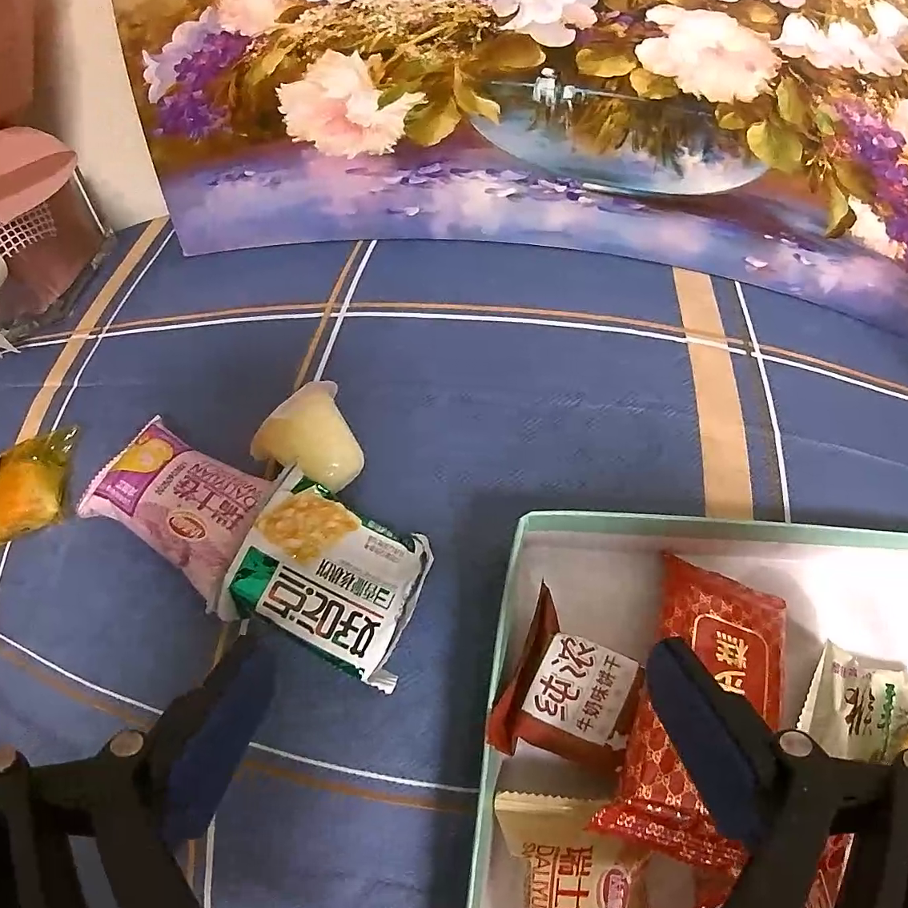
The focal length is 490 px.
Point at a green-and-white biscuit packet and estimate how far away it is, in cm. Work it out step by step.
Location: (323, 572)
Edge pixels: (246, 536), (411, 613)
Size in the image = √((411 - 246)² + (613 - 536)²) = 182 px
Physical size ≈ 6.7 cm
Depth = focal length · physical size / size in the image = 490 · 6.7 / 182 = 18.0 cm
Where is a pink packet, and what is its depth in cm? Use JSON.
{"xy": [194, 507], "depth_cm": 17.9}
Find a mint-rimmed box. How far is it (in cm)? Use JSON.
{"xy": [874, 597], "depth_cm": 17.1}
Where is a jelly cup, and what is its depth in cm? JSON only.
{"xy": [309, 435], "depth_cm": 18.9}
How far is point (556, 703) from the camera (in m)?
0.15
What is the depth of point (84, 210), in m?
0.28
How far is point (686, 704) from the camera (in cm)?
8.6
